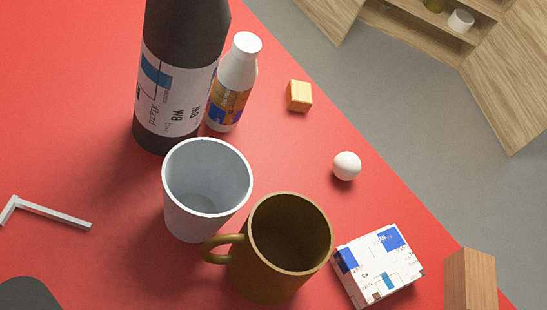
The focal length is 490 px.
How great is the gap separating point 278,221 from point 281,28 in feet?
4.857

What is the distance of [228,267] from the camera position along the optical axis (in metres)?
0.510

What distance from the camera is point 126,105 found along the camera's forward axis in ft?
1.930

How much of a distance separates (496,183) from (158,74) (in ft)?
5.324

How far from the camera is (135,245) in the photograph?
50.0 cm

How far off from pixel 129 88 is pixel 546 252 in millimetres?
1594

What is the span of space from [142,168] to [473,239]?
1.356 m

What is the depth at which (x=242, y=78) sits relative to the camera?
20.95 inches

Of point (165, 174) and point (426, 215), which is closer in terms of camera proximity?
point (165, 174)

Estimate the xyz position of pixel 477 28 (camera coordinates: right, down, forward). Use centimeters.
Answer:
(84.0, -52.0, 203.4)

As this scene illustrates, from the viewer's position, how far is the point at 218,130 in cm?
60.6

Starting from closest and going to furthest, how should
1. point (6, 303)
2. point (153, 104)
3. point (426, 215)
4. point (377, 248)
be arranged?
point (6, 303) → point (153, 104) → point (377, 248) → point (426, 215)

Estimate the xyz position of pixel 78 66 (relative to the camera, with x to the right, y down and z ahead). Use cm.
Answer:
(-23.7, -10.8, 59.9)

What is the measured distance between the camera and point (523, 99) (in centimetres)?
180.4

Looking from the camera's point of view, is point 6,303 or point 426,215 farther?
point 426,215

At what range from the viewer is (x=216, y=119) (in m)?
0.591

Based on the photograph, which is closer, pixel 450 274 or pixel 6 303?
pixel 6 303

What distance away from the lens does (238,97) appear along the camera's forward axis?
556mm

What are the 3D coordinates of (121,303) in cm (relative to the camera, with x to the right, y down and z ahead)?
(-14.4, 14.1, 46.6)

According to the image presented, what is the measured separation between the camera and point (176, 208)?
1.473ft

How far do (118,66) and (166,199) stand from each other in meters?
0.240

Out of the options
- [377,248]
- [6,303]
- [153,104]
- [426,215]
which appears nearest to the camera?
[6,303]

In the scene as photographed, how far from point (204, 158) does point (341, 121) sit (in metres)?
0.243
